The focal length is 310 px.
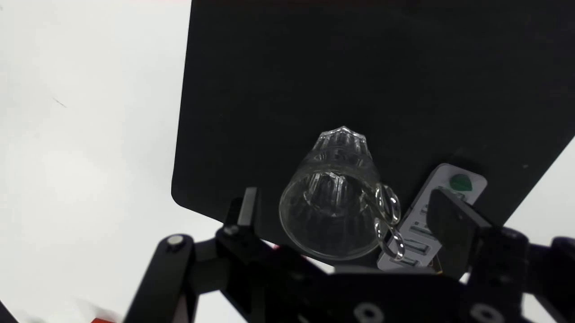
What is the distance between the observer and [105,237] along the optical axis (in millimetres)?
478

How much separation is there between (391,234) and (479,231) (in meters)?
0.249

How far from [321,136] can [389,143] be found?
0.068 meters

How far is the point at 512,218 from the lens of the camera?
1.041 feet

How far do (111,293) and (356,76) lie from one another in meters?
0.545

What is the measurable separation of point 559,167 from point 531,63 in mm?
105

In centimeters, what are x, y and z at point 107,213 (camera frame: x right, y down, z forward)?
(-25.9, 7.7, 45.4)

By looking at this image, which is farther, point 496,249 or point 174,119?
point 174,119

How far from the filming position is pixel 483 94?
0.900 feet

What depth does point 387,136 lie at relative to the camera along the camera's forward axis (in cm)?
30.9

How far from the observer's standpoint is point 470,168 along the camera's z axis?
304mm

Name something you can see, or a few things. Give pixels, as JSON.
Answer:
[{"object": "scissors", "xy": [391, 223]}]

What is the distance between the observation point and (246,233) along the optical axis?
0.113m

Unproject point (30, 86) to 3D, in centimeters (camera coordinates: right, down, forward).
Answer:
(-31.7, -9.4, 38.7)

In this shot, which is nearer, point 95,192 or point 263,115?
point 263,115

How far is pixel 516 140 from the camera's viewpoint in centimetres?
28.4

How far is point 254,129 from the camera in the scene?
34.0 centimetres

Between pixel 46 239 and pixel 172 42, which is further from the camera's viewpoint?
pixel 46 239
